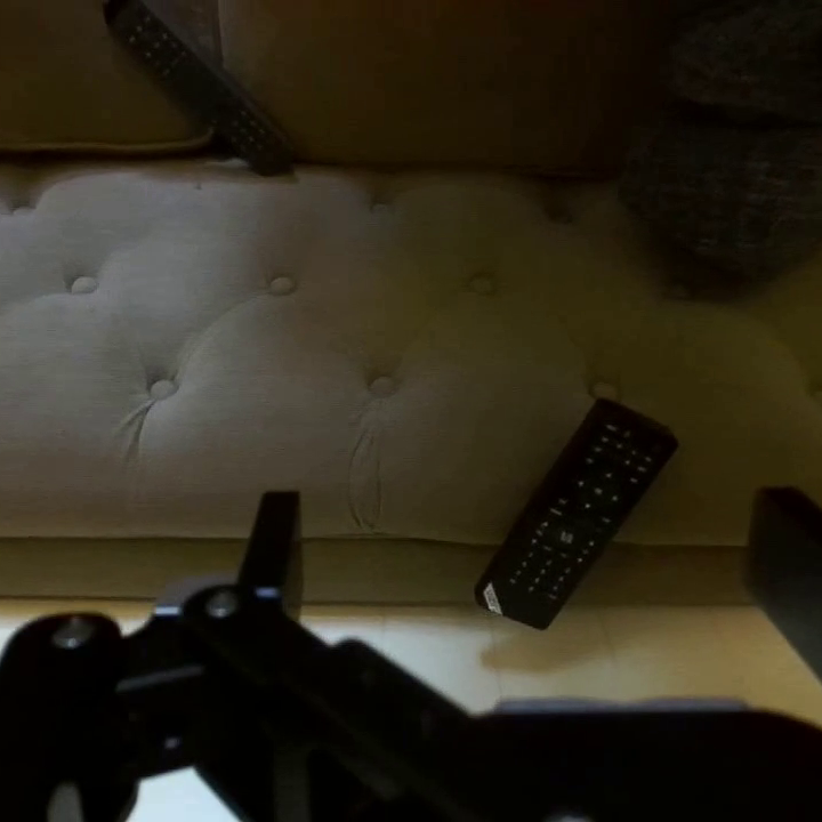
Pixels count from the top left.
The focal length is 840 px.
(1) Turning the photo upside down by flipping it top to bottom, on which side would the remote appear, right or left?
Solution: Right
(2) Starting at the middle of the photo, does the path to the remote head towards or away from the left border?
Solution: Away from
